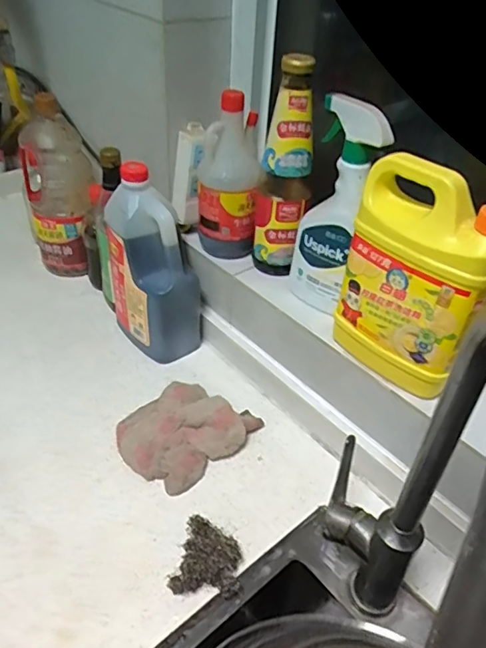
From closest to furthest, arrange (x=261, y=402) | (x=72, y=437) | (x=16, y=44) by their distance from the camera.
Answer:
(x=72, y=437)
(x=261, y=402)
(x=16, y=44)

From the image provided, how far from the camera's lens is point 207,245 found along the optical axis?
73.9 cm

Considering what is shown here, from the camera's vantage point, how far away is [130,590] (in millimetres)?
514

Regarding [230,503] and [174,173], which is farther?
[174,173]

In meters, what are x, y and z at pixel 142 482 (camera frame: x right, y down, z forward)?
(-0.118, 0.186, 0.606)

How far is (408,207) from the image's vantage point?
1.564 feet

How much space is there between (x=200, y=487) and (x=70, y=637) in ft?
0.643

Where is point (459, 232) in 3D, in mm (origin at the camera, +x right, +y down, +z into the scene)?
(189, -80, 452)

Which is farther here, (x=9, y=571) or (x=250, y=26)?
(x=250, y=26)

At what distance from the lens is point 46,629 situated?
1.582 feet

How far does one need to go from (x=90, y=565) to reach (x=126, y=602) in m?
0.057

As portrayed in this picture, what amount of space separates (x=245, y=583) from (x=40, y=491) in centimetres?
25.4

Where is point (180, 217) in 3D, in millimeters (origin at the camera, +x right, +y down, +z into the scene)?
(-92, -158, 764)

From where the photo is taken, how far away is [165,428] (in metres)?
0.645

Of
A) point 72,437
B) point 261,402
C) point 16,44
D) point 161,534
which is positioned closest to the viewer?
point 161,534

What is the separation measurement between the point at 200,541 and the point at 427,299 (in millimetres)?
335

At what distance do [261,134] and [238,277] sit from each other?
211 millimetres

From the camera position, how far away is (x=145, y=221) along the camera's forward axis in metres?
0.700

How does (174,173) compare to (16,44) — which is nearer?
(174,173)

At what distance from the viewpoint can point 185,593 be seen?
514 mm

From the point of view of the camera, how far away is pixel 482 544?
7.54 inches

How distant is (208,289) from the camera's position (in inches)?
31.65

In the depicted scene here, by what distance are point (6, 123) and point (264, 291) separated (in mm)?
903
